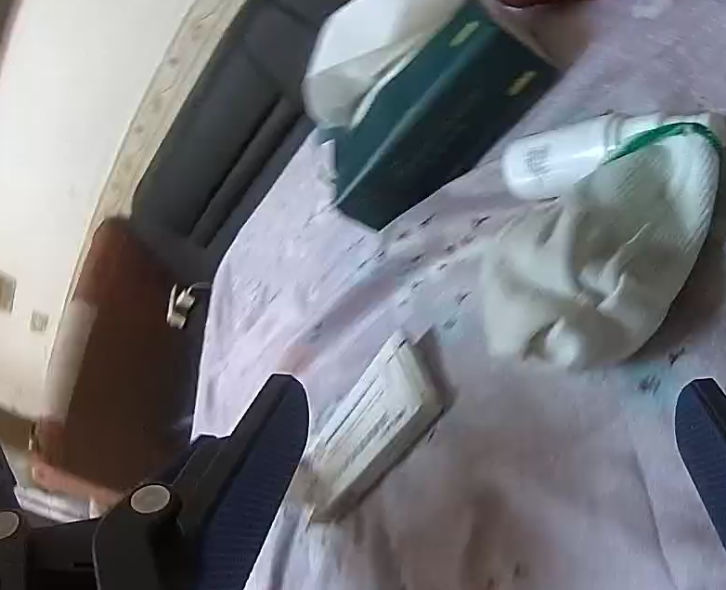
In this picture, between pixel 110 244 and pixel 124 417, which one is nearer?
pixel 124 417

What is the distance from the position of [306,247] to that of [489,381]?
0.28 m

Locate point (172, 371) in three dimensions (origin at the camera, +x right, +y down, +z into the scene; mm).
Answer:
(-653, 264, 1852)

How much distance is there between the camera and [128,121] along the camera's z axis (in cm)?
178.3

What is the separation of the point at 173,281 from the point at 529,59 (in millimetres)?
1888

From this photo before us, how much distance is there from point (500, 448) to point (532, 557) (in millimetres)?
49

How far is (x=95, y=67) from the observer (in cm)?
161.9

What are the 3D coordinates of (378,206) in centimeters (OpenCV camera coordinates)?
(0.9, -5.1, 32.9)

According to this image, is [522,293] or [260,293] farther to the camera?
[260,293]

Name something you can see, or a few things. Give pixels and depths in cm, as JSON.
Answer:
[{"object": "glove", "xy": [602, 256], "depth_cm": 15.5}, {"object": "carton", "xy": [379, 424], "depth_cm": 27.8}]

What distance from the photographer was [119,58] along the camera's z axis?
160.1cm

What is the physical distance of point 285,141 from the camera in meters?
1.49

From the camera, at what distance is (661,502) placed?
0.15 metres

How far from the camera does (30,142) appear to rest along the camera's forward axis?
1.82m

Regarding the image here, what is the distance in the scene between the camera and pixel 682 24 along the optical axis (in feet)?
0.66

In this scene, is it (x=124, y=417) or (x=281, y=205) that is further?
(x=124, y=417)

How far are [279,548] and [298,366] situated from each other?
127 mm

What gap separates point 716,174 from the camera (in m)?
0.15
